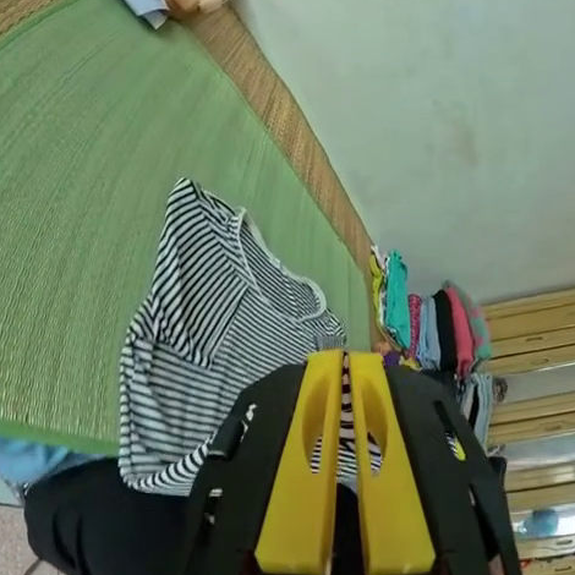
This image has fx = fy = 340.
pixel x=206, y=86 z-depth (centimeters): 59.1
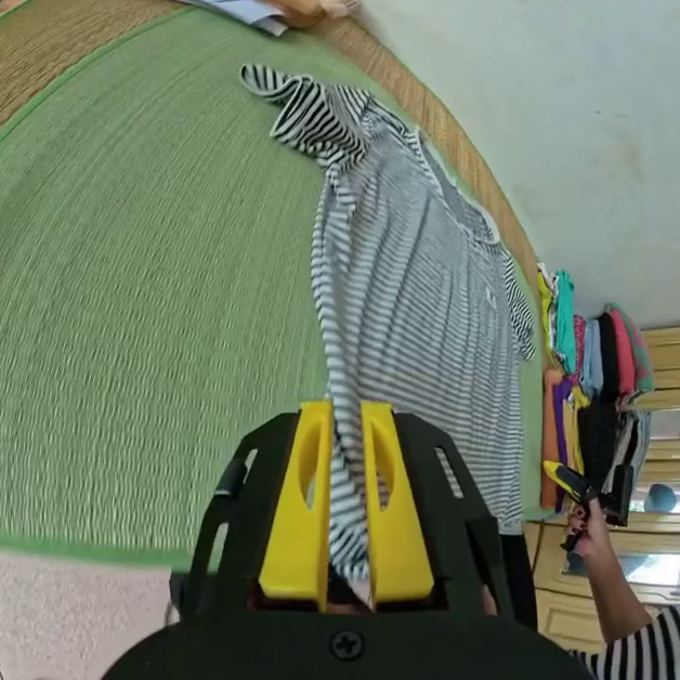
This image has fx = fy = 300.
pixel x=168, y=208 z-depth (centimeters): 19.4
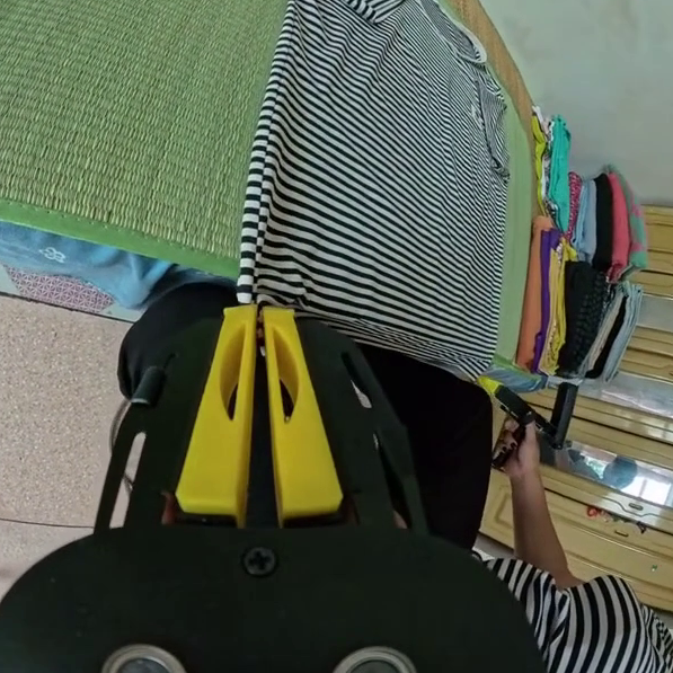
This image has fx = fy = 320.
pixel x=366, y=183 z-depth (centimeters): 29.4
